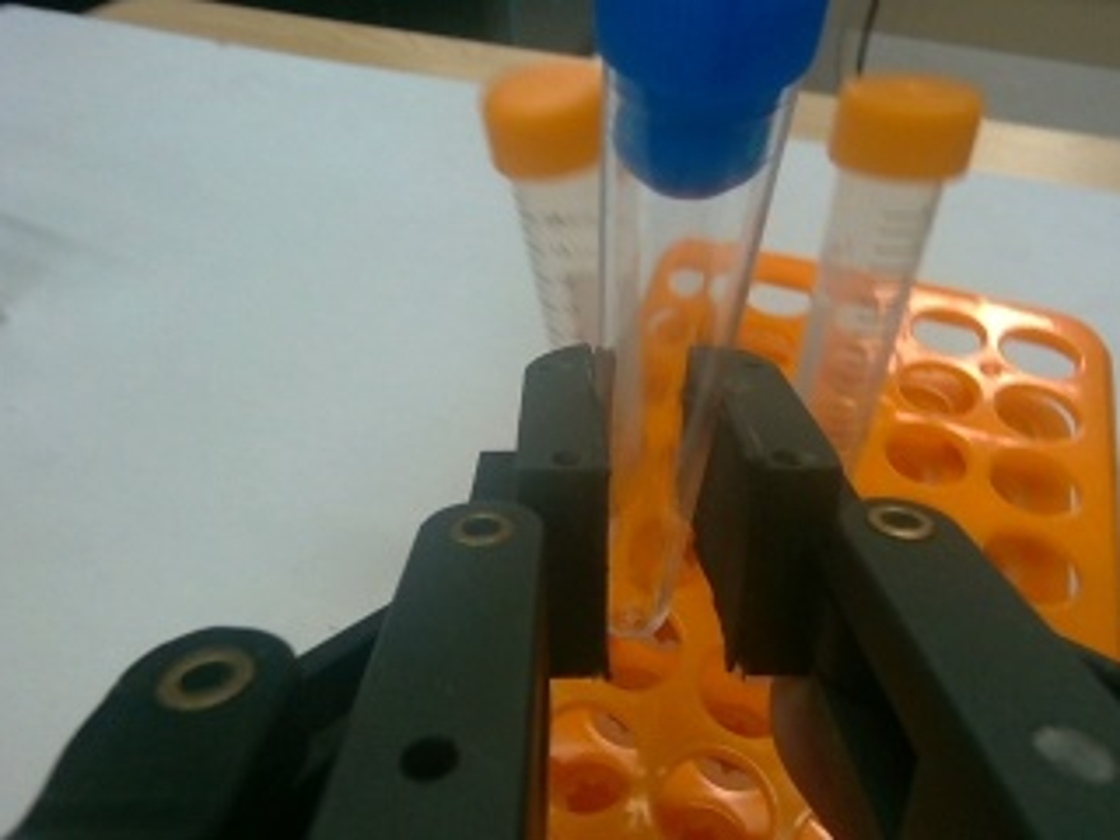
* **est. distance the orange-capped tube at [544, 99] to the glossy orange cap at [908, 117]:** 5.3 cm
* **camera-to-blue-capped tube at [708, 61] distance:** 4.4 cm
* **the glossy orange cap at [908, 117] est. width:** 2.0 cm
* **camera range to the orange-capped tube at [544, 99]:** 11.5 cm
